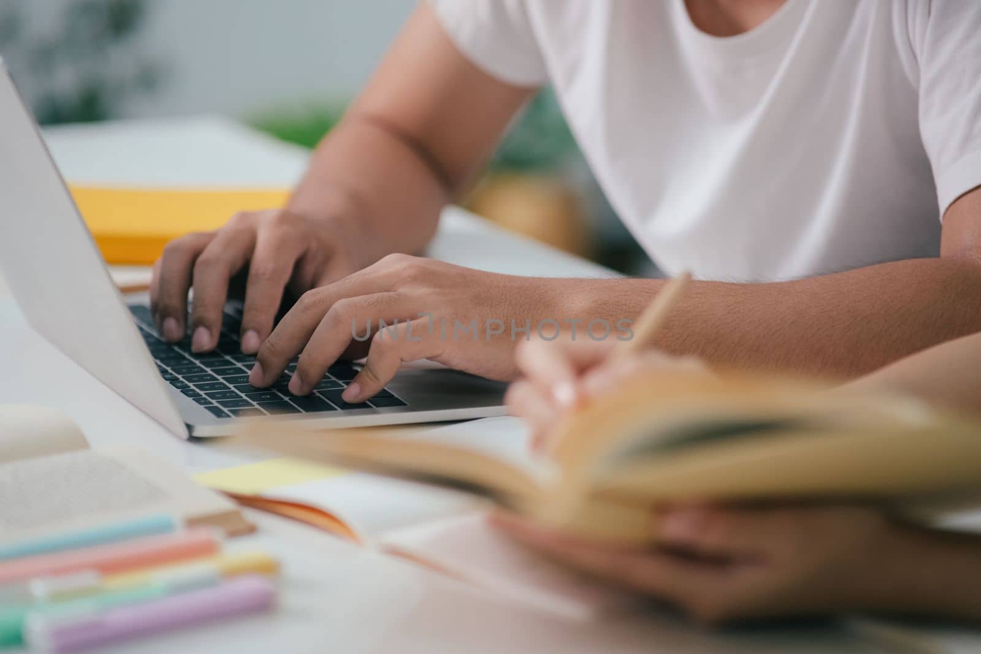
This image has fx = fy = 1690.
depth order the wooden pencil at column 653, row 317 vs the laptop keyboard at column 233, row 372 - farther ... The laptop keyboard.
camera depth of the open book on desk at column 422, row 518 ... 856 mm.
